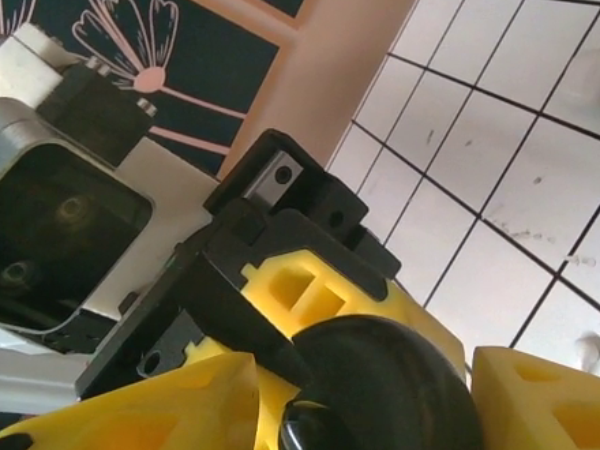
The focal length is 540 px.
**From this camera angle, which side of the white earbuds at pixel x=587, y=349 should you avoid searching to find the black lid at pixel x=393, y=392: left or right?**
right

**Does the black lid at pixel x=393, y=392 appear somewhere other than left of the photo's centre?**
yes

